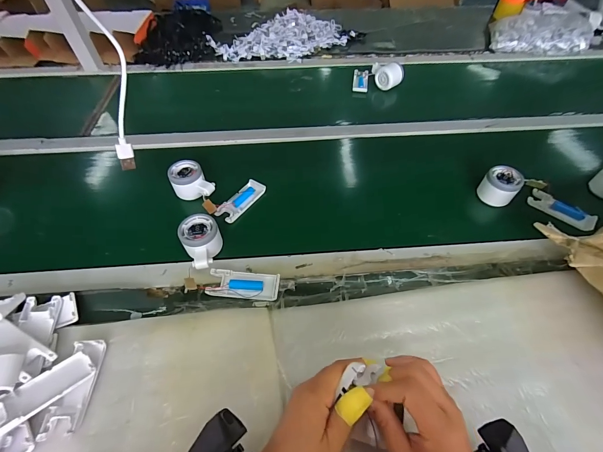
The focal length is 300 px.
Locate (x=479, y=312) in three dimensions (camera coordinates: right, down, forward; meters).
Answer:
(0.249, 0.121, 0.417)

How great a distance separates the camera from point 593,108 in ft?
3.964

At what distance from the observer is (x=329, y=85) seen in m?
0.812

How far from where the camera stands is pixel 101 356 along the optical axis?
0.376m

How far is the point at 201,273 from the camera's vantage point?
1.464 ft

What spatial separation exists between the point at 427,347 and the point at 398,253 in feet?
0.483

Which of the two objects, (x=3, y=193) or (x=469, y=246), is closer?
(x=469, y=246)

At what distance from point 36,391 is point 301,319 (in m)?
0.318

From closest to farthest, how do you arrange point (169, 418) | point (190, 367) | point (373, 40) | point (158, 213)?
point (169, 418) < point (190, 367) < point (158, 213) < point (373, 40)

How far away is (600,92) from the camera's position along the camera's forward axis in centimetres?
115.3

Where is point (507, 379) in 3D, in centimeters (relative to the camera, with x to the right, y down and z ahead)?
(25.5, 19.0, 36.9)

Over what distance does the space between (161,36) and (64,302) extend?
34.77 inches

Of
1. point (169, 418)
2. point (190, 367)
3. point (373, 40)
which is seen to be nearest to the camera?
point (169, 418)

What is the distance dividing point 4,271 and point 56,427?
1.162 ft

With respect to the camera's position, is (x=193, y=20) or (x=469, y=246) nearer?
(x=469, y=246)

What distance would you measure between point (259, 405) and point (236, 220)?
0.966ft

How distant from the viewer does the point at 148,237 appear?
2.374ft

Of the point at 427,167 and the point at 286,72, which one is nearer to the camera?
the point at 427,167

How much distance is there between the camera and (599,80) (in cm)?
112.5

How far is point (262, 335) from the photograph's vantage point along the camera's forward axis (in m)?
0.394

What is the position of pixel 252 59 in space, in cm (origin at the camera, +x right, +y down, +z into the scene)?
(-14.9, -50.9, 90.8)

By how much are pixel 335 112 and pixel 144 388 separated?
750mm

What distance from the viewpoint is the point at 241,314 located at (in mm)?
414
